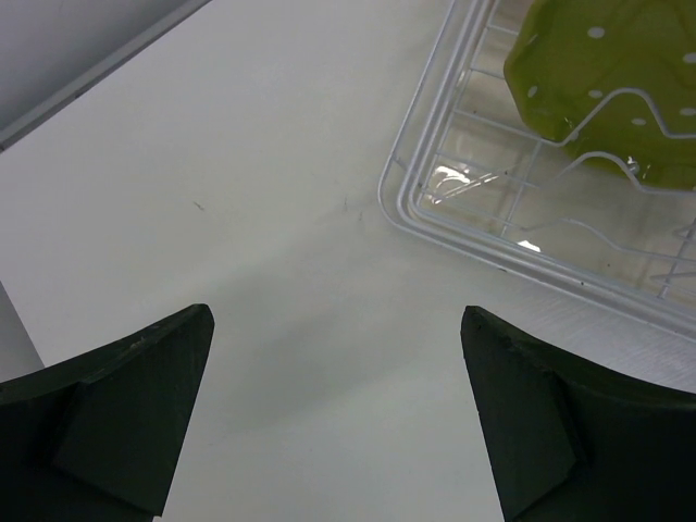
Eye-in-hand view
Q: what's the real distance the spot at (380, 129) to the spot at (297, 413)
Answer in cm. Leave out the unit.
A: 25.7
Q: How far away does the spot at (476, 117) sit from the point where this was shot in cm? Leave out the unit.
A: 31.9
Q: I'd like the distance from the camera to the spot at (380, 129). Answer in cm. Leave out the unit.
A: 35.1
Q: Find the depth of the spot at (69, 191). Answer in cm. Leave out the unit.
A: 40.9
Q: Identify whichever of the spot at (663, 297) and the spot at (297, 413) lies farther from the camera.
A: spot at (297, 413)
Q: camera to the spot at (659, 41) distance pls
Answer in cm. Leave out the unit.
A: 18.4
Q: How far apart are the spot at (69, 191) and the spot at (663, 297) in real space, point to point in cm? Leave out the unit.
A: 52.1
